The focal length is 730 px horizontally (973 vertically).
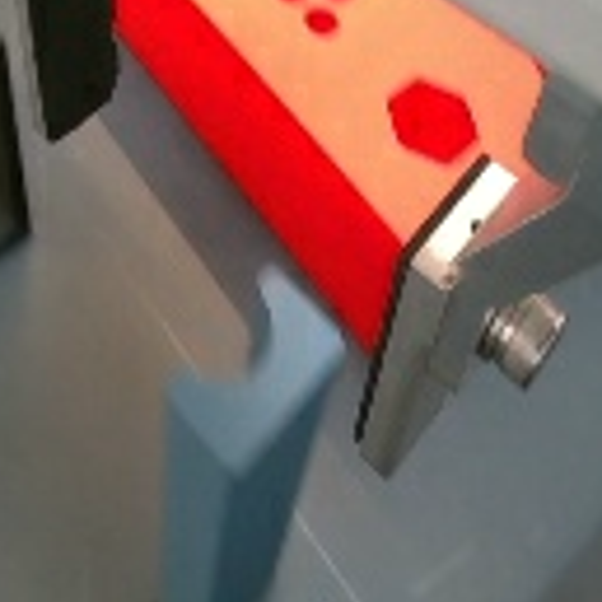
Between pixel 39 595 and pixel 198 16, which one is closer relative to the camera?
pixel 39 595

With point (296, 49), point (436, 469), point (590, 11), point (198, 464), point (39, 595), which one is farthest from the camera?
point (296, 49)

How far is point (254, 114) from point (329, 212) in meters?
0.046

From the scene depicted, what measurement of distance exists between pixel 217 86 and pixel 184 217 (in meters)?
0.044

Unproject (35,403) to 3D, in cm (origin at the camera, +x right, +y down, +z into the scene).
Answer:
(-9.9, 2.9, 26.1)

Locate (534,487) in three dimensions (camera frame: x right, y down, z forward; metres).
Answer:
(0.086, 0.053, 0.284)

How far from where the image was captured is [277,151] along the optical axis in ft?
0.981

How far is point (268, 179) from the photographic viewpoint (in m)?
0.311

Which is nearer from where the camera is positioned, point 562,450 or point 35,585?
point 35,585

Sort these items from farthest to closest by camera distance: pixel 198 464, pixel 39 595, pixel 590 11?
pixel 39 595 → pixel 198 464 → pixel 590 11

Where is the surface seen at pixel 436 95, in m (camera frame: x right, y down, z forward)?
(0.052, -0.060, 0.305)

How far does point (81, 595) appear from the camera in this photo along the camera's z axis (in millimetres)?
231

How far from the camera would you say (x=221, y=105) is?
0.319m

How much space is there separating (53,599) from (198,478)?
0.097 m

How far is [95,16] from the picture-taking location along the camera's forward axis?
158 millimetres

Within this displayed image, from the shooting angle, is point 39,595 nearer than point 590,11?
No

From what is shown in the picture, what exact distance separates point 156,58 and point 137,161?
0.043 m

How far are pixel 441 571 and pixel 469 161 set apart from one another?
0.371 feet

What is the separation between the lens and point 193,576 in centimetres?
19.5

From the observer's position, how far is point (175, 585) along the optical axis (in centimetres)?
21.2

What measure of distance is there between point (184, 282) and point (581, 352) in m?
0.164

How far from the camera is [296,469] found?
0.188 metres

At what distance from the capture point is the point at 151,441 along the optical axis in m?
0.263
